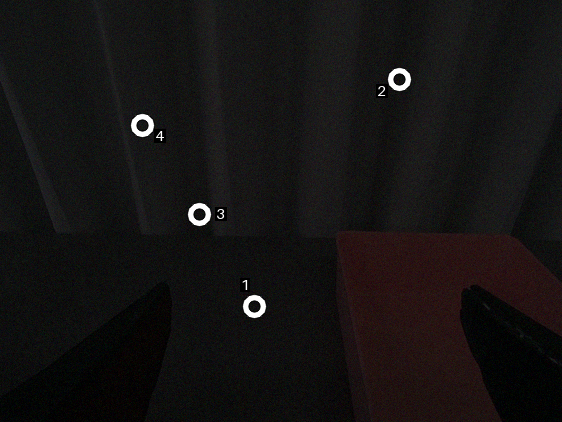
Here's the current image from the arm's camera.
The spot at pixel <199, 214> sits 707mm from the camera.
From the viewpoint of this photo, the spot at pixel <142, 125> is 560mm away.
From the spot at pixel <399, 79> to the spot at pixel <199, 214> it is 441mm.
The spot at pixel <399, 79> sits 549mm from the camera.
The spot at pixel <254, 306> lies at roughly 502mm from the camera.
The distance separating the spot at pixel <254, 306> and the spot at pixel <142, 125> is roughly 336mm.
